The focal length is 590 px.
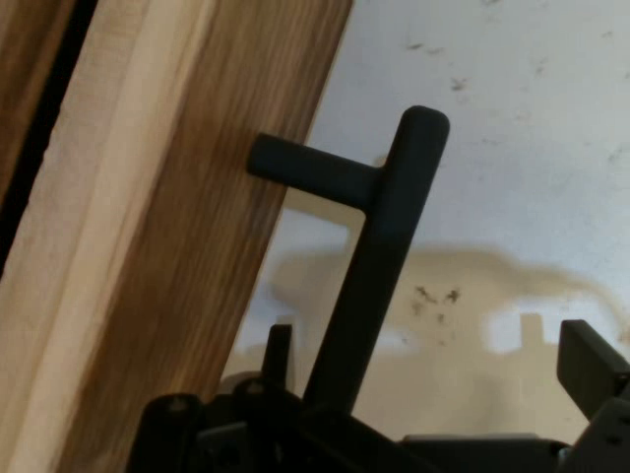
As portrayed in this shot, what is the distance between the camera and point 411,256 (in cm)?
24.4

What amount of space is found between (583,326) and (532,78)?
0.388 feet

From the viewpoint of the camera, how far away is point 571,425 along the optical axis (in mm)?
222

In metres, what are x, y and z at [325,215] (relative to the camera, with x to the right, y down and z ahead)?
(0.004, -0.009, 0.253)

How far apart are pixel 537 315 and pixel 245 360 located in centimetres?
12.0

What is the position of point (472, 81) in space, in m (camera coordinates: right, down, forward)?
(0.065, -0.064, 0.247)

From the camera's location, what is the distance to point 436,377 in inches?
9.19

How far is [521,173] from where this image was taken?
23.9 cm

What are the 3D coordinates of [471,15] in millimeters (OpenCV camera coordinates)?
(65, -92, 250)

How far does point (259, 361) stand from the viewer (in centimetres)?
25.3

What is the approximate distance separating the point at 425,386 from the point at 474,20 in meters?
0.152

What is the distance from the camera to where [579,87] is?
0.779 feet

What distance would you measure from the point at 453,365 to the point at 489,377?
14 mm

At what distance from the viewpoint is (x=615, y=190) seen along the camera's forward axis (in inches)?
9.02

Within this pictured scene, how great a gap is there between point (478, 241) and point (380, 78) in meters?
0.081

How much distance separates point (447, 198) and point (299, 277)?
0.070m

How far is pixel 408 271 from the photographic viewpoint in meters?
0.243

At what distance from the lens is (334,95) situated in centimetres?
25.9
